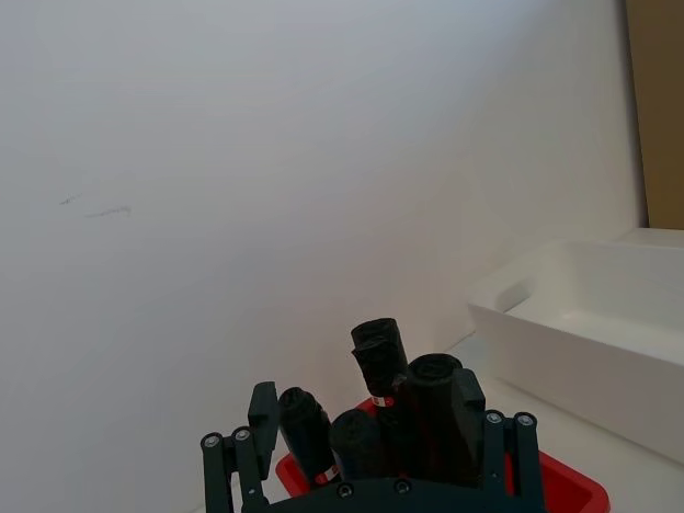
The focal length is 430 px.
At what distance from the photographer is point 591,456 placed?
0.404 meters

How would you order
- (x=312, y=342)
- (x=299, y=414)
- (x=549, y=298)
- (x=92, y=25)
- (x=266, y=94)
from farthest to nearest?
(x=549, y=298), (x=312, y=342), (x=266, y=94), (x=92, y=25), (x=299, y=414)

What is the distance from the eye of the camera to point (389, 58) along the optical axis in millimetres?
549

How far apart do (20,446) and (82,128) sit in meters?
0.309

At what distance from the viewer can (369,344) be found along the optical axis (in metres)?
0.415

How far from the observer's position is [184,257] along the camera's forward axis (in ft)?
1.522

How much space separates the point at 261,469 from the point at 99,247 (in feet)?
1.165

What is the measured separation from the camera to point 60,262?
41.3 centimetres

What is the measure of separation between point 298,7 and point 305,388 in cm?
45.7

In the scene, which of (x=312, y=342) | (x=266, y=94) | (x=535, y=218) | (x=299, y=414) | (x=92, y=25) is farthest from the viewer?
(x=535, y=218)

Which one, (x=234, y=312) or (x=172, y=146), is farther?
(x=234, y=312)

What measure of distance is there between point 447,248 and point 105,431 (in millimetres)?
476

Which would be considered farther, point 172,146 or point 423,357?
point 172,146

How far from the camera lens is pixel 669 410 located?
347 millimetres

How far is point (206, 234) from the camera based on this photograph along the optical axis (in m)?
0.472

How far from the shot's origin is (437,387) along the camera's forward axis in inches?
12.56

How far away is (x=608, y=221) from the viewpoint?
793 millimetres

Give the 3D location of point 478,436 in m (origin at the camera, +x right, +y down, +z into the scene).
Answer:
(0.049, 0.065, 0.154)

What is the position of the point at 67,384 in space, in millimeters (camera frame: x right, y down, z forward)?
(-270, 126, 427)

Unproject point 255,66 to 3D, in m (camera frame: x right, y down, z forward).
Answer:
(-0.095, -0.211, 0.474)

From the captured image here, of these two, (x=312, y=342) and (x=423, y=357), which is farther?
(x=312, y=342)

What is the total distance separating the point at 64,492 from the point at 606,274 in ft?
2.202

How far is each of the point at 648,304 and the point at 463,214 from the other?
257 millimetres
